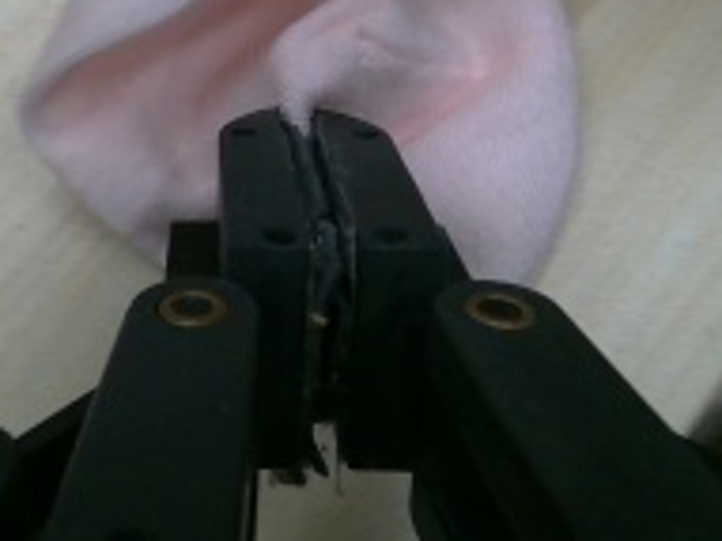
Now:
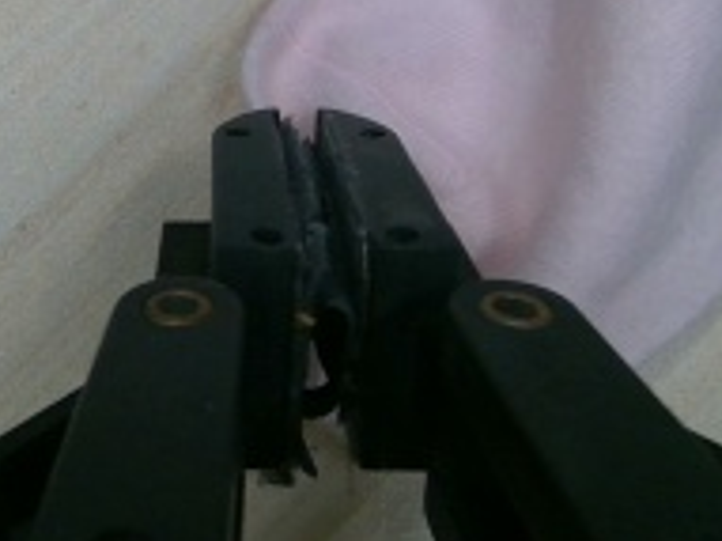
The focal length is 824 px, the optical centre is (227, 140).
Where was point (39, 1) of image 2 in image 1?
out of view
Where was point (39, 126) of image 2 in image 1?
out of view
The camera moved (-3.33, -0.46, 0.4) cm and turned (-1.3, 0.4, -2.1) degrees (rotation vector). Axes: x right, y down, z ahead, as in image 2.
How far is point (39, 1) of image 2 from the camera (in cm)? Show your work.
Same point in image 1: out of view, so can't triangulate
Depth ≈ 12.2 cm
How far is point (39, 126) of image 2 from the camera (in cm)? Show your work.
Same point in image 1: out of view, so can't triangulate
Depth ≈ 11.7 cm
